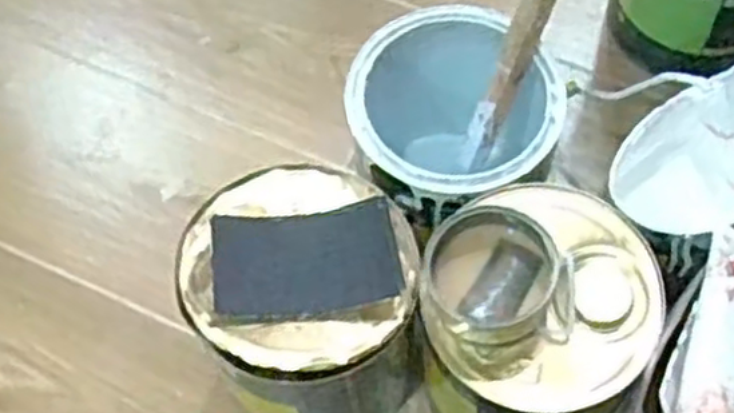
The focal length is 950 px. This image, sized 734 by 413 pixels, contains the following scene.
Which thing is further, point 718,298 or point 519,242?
point 519,242

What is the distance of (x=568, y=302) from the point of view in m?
0.64

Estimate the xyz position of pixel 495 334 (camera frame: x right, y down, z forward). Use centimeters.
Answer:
(8.7, 8.6, 63.4)

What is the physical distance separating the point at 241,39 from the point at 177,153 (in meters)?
0.14

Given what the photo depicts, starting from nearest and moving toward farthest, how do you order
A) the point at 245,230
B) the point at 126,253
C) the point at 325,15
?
the point at 245,230
the point at 126,253
the point at 325,15

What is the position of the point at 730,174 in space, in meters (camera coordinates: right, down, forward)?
(0.283, -0.025, 0.724)

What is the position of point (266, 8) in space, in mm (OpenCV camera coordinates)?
(-105, -209, 1011)

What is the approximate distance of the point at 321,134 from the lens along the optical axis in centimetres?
93.8

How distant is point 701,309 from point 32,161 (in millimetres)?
663

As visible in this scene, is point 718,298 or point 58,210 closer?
point 718,298

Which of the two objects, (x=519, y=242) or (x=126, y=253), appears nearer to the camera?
(x=519, y=242)

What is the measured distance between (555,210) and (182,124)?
0.43 meters

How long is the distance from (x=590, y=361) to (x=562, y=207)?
116 mm

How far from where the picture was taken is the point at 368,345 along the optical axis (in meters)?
0.62

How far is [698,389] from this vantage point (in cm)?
54.1

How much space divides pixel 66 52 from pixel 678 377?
0.71 meters

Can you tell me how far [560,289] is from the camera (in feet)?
2.11

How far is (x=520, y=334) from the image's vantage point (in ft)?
2.08

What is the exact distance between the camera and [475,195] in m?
0.68

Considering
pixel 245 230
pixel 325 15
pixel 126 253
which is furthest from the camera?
pixel 325 15

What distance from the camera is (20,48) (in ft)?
3.31

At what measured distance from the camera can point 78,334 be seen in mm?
874

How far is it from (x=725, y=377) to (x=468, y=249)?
187 millimetres
